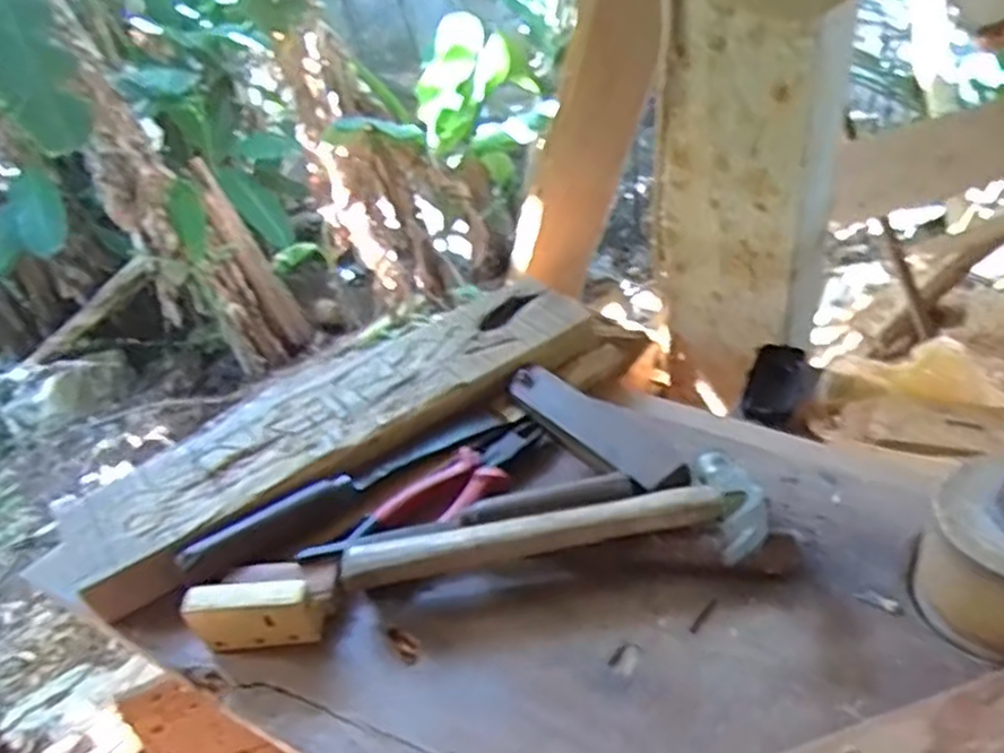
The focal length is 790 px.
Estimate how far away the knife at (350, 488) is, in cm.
62.7
